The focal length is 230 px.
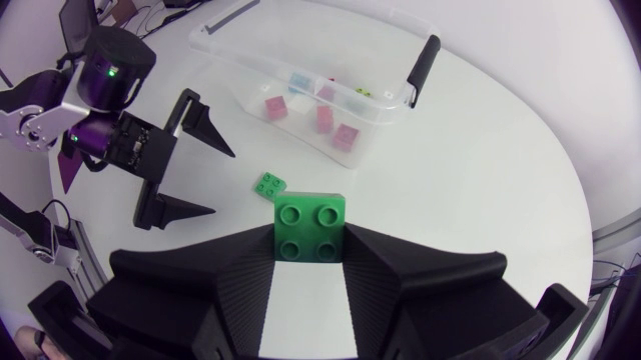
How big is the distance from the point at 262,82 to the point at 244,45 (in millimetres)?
127

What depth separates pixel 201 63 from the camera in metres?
0.468

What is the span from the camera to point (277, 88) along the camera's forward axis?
250 mm

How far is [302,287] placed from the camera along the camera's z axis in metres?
0.269

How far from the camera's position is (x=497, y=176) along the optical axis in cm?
31.0

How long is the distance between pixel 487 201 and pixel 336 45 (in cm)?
36.0

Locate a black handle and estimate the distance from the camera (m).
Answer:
(424, 60), 0.178 m

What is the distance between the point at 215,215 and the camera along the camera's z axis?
31.5cm

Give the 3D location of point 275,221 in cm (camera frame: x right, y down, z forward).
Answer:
(-1.5, 2.3, 9.5)

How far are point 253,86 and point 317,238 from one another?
0.819 ft

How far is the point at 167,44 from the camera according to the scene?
0.543m

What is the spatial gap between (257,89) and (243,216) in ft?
0.587

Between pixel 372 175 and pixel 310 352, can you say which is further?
pixel 372 175

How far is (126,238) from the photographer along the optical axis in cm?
30.1

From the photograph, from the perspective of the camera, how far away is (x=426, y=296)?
0.125ft

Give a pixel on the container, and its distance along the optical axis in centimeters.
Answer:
[230, 81], 30.6 centimeters

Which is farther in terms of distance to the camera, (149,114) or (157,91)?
(157,91)

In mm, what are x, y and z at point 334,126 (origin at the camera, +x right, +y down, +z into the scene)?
(25, -47, 250)

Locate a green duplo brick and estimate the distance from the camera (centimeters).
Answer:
(311,229), 9.5 centimeters

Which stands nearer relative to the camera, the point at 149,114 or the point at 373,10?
the point at 373,10
